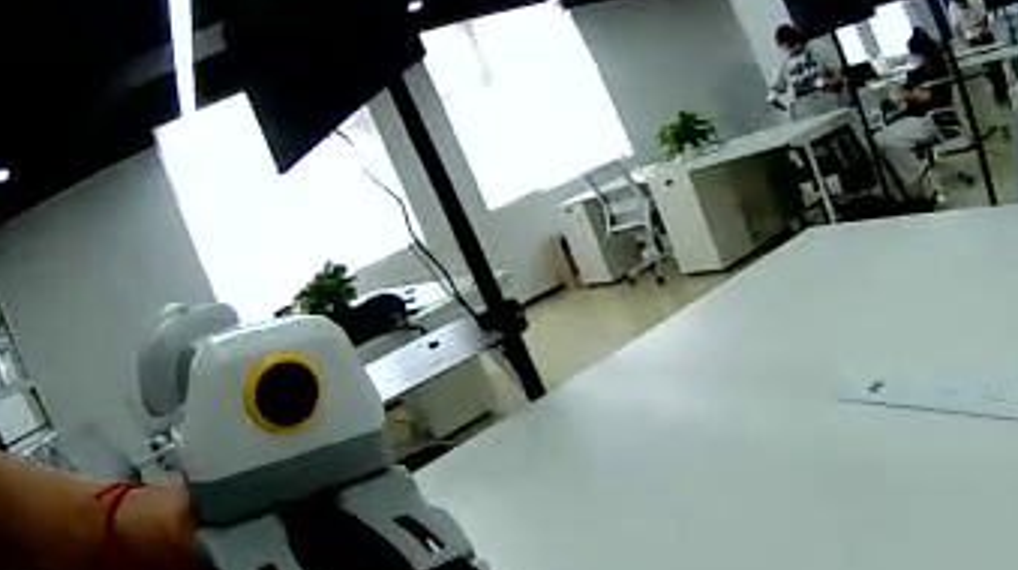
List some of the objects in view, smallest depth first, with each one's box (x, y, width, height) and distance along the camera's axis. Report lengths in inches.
green potted plant: [294, 261, 63, 60], 123.9 in
white desk: [646, 108, 207, 165], 155.7 in
green potted plant: [658, 111, 60, 51], 174.2 in
white office chair: [586, 165, 84, 120], 189.7 in

